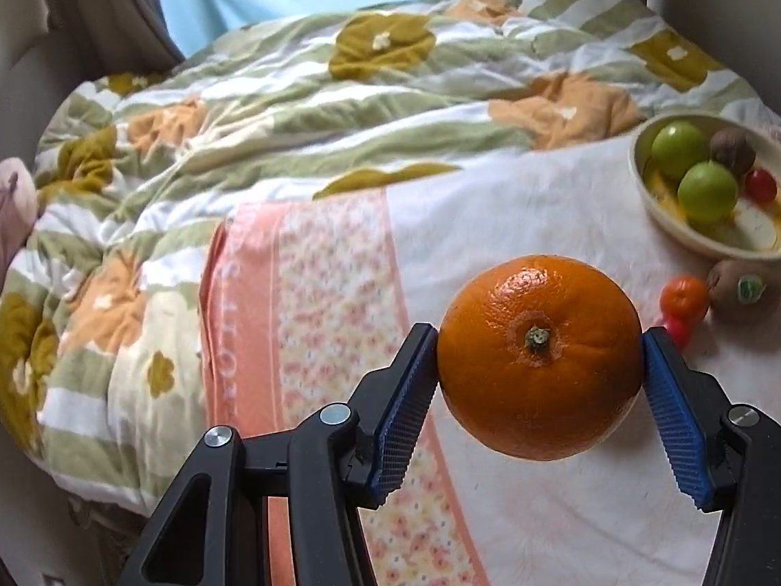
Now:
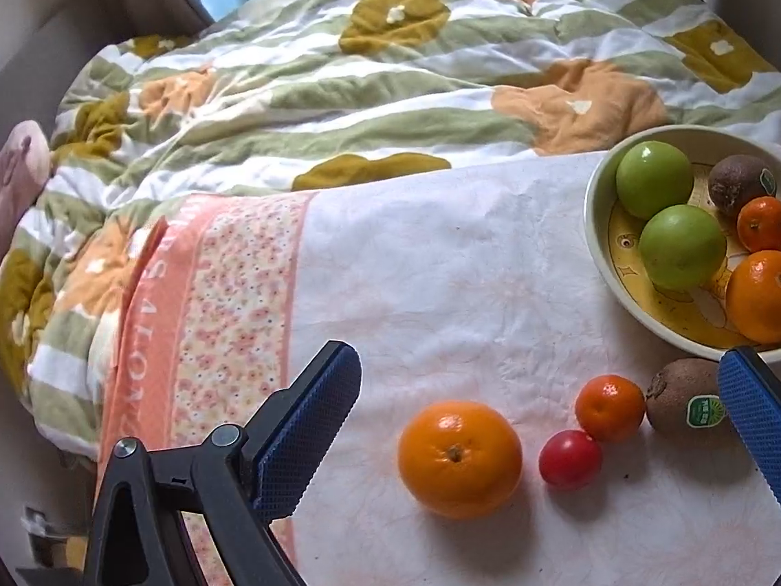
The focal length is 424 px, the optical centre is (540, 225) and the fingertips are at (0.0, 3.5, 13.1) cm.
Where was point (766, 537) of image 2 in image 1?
out of view
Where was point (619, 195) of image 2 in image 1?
[654, 161]
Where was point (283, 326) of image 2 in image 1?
[394, 293]
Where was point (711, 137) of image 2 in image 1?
[702, 118]
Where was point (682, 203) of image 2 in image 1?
[705, 161]
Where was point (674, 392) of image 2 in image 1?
[726, 278]
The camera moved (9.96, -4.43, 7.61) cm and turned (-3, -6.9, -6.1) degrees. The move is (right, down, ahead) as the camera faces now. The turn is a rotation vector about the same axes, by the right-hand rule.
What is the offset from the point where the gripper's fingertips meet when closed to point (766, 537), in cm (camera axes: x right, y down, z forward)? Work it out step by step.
Match in image 1: out of view, so can't triangulate
Depth ≈ 16.9 cm
Right of the camera ≈ 13.2 cm
Down from the camera ≈ 18.2 cm
From the fingertips = (right, down, depth) − fingertips = (13.2, 18.2, 16.9) − (0.0, 3.5, 13.1) = (13.2, 14.7, 3.8) cm
Would the fingertips close on that exact spot? no
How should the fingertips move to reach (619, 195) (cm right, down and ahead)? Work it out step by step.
Match in image 1: (654, 161)
Lens distortion: small
Without the rotation = (654, 161) rotated by (3, 6.9, 6.1) degrees = (720, 151)
Shift in x = 720 − 619 = 101 px
Pixels from centre = 720 − 540 = 180 px
Depth = (focal length × move right − pixels from centre × move ahead) ÷ shift = (424 × 9.96 − 180 × 7.61) ÷ 101 = (4223.04 − 1369.8) ÷ 101 = 2853.24 ÷ 101 = 28.2 cm
Right of the camera = (x − centre x) × depth ÷ focal length = (619 − 540) × 28.2 ÷ 424 = 5.3 cm
Down from the camera = (y − centre y) × depth ÷ focal length = (195 − 225) × 28.2 ÷ 424 = -2.0 cm
From the fingertips = (right, down, depth) − fingertips = (5.3, -2.0, 28.2) − (0.0, 3.5, 13.1) = (5.3, -5.5, 15.1) cm
Would the fingertips close on that exact spot? no
